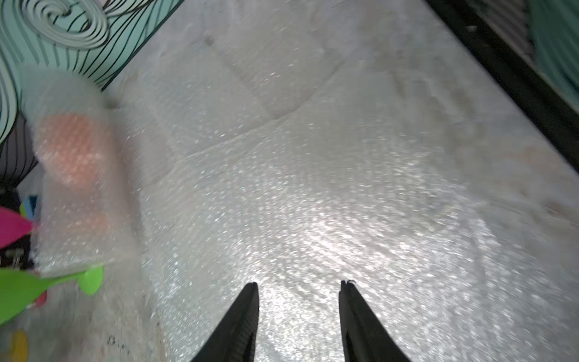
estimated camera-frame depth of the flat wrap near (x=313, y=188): 24.6 centimetres
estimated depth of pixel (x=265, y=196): 26.5 centimetres
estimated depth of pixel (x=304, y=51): 26.8 centimetres
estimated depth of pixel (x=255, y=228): 26.6 centimetres
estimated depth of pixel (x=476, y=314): 18.9 centimetres
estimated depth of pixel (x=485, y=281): 18.9 centimetres
